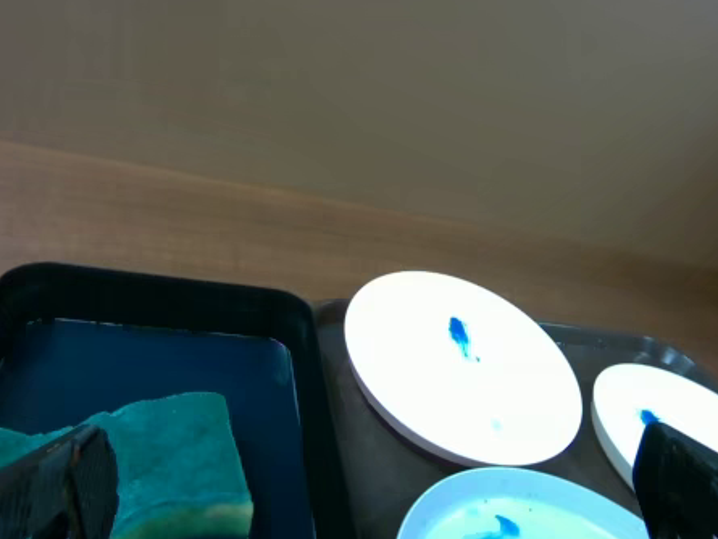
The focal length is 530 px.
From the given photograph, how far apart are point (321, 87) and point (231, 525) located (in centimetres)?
44.0

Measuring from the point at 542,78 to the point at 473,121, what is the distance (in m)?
0.093

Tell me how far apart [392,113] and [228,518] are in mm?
461

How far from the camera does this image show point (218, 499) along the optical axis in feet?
0.771

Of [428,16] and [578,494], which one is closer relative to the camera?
[578,494]

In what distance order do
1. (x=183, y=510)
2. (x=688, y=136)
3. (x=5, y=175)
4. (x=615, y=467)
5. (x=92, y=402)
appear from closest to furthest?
(x=183, y=510) < (x=92, y=402) < (x=615, y=467) < (x=5, y=175) < (x=688, y=136)

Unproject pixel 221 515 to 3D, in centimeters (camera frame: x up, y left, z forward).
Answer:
(-11.0, 6.1, 23.5)

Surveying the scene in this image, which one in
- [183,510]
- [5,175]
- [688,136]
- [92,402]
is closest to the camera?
[183,510]

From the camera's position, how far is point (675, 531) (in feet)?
0.268

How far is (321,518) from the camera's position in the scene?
0.262 meters

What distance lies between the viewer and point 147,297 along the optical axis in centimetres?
34.2

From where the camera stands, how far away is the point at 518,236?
27.87 inches

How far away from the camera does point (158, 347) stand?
1.121ft

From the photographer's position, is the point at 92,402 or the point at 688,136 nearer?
the point at 92,402

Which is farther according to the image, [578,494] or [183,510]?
[578,494]

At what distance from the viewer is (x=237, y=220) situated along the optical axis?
52.3 cm

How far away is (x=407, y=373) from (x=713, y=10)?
581 mm

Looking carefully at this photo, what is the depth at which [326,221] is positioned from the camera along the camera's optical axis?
0.576m

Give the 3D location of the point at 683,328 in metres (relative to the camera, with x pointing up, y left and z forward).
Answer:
(-0.071, -0.390, 0.612)

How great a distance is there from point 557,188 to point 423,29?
0.284 metres

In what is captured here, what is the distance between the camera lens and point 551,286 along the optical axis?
0.599m

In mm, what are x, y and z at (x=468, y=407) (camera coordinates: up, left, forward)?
(-97, -78, 367)

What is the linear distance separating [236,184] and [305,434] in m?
0.357
